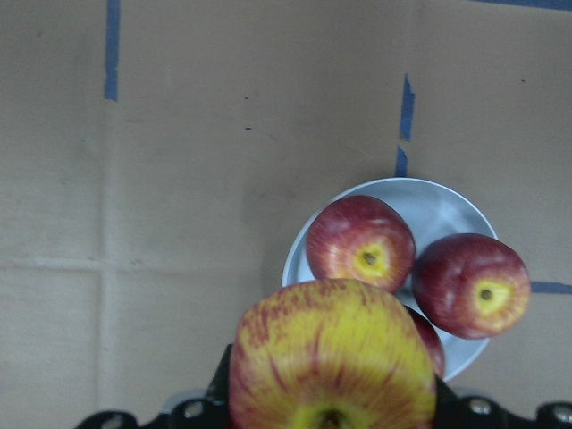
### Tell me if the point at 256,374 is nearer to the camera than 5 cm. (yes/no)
No

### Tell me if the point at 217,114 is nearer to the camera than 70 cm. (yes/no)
Yes

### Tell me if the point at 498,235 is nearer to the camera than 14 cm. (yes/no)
No

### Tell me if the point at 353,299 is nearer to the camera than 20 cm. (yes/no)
Yes

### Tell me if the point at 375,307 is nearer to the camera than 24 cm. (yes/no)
Yes

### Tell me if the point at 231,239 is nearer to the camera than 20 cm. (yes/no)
No

